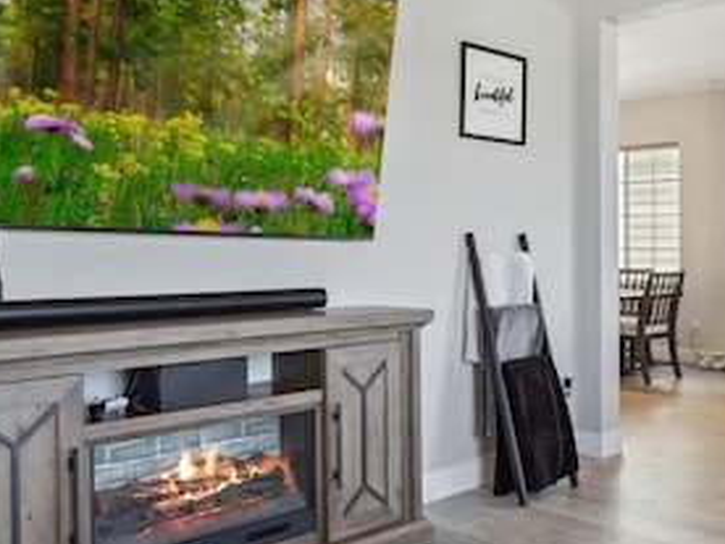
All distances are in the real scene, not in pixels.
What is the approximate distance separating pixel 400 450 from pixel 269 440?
0.52 m

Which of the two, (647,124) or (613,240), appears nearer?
(613,240)

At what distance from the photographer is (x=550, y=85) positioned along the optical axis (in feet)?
13.5

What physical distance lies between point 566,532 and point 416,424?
2.46 ft

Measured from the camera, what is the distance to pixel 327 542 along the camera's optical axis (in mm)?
2892

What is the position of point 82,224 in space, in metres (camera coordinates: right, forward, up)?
(-0.82, 2.66, 0.15)

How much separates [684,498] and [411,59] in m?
2.31

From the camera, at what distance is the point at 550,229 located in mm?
4146

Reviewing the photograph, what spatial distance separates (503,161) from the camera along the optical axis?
3.90m

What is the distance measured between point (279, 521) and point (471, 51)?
2.21m

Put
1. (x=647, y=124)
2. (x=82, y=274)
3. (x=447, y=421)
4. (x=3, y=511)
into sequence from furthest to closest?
(x=647, y=124)
(x=447, y=421)
(x=82, y=274)
(x=3, y=511)

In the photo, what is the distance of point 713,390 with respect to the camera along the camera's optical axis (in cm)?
605

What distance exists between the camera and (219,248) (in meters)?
3.02

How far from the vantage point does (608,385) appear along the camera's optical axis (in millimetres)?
4253

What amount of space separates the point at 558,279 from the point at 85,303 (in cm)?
246

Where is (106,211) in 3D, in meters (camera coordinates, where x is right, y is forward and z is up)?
(-0.77, 2.70, 0.19)

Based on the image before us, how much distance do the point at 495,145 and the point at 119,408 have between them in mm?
2113

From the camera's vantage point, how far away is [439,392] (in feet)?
12.2

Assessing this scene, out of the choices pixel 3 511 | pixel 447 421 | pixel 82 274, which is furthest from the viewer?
pixel 447 421

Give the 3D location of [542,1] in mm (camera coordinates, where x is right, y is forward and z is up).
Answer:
(948, 4082, 1422)

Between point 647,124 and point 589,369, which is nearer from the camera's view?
point 589,369

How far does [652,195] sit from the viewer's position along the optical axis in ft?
25.3
